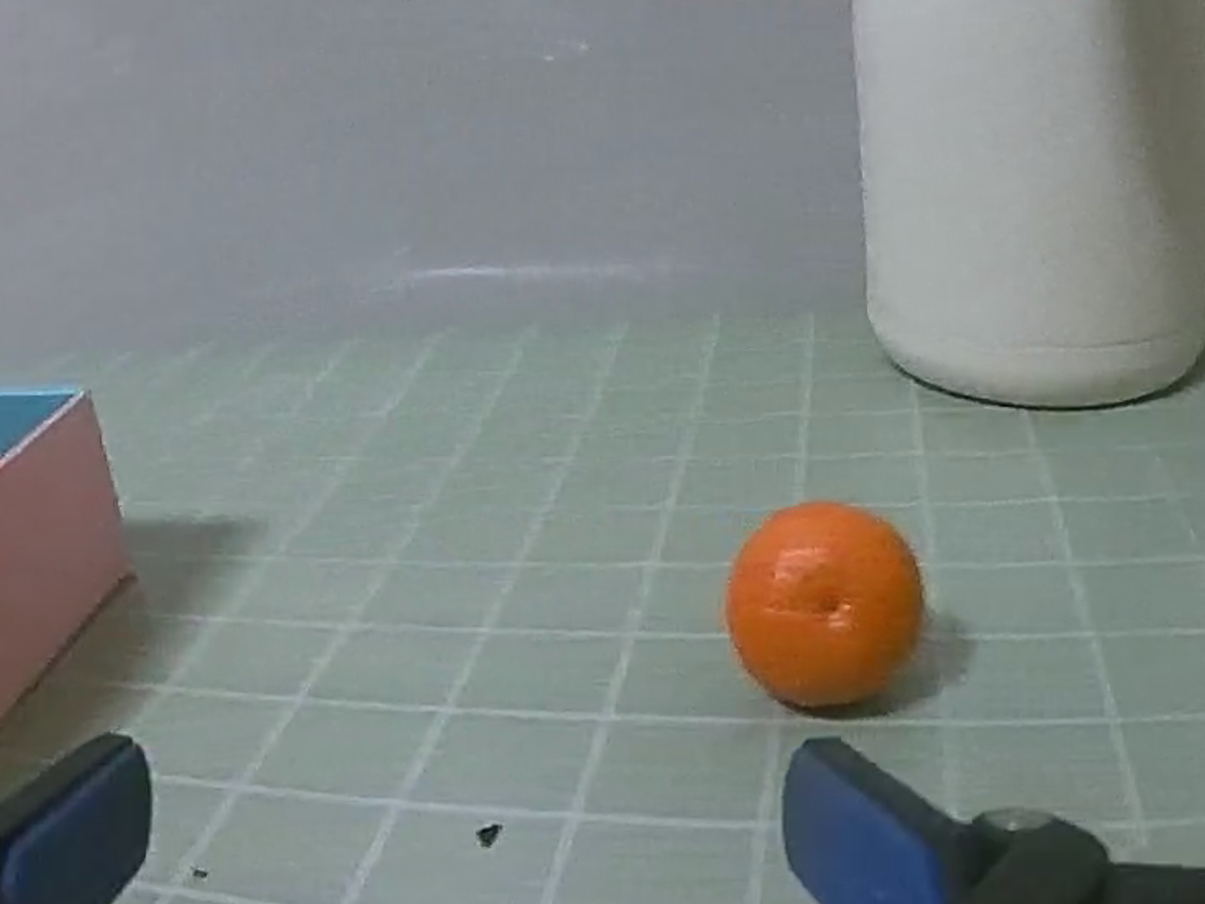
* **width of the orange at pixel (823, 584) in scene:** 4 cm.
